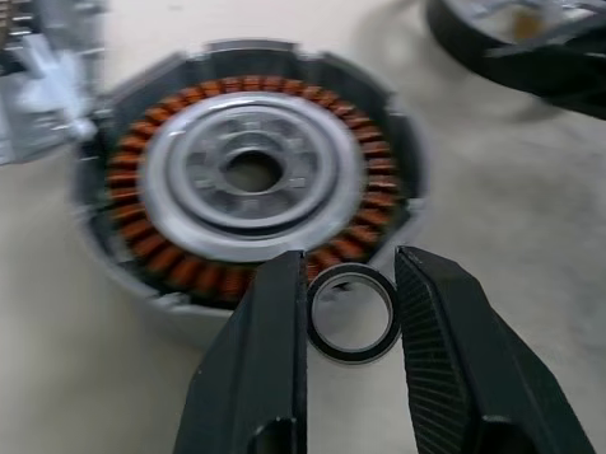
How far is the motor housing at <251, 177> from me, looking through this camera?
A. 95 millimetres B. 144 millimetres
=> B
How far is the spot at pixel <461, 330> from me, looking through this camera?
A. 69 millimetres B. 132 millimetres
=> A
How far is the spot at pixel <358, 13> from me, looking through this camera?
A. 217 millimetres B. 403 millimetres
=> A
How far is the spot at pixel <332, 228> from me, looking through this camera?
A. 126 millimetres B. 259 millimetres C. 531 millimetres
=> A
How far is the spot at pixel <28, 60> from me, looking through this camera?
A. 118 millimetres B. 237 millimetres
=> A
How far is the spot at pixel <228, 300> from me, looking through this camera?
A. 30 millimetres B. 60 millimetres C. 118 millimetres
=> C
